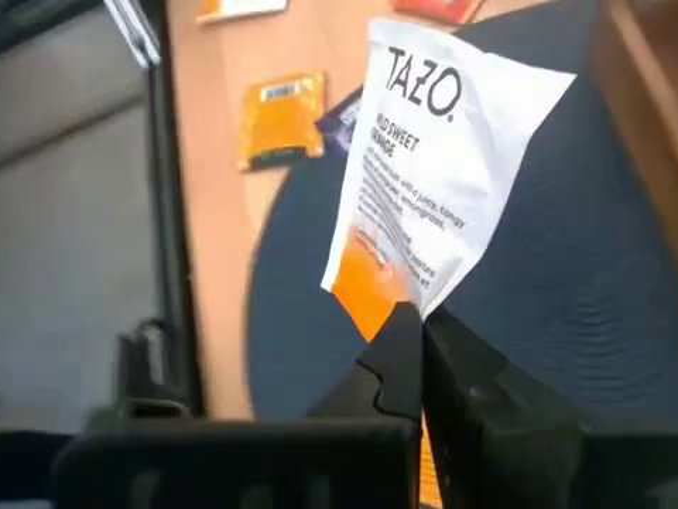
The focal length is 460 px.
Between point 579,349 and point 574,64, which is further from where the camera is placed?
point 574,64

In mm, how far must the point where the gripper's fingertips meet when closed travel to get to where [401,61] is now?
66

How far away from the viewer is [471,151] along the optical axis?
0.094 m

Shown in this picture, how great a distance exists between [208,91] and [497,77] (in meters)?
0.332

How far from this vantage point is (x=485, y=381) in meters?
0.068

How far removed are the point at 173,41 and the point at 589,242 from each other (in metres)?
0.380

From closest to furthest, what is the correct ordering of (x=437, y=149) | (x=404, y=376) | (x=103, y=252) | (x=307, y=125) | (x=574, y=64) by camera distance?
(x=404, y=376) < (x=437, y=149) < (x=574, y=64) < (x=307, y=125) < (x=103, y=252)

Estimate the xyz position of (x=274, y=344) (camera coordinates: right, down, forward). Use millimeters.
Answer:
(-38, 54, 279)

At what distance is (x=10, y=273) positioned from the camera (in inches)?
62.43

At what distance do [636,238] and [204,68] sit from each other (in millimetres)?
344

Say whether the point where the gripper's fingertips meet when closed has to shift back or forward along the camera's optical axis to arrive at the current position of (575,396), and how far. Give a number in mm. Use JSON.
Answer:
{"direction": "forward", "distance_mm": 103}

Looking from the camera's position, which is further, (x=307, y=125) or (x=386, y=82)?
(x=307, y=125)

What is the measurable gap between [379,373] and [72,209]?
1763 mm

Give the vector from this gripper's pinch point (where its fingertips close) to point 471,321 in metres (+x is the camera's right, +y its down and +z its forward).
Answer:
(0.052, 0.017, 0.133)

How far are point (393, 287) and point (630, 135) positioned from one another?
0.198 m

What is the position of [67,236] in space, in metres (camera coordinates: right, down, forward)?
(-0.882, -0.057, 1.553)

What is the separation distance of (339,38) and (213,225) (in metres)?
0.169

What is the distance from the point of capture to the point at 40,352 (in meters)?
1.421

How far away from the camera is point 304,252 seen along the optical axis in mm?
294

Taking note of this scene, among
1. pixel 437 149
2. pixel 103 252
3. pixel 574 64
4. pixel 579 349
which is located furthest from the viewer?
pixel 103 252

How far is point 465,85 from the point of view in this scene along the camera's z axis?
95 mm

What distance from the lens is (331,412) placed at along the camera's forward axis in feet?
0.199

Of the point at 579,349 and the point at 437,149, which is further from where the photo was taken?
the point at 579,349

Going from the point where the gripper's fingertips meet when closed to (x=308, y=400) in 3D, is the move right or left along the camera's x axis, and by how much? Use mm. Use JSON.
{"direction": "left", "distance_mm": 35}

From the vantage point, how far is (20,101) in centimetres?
191.6

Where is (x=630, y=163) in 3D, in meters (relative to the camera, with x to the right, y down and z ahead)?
(0.160, -0.050, 0.240)

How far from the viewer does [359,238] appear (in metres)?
0.128
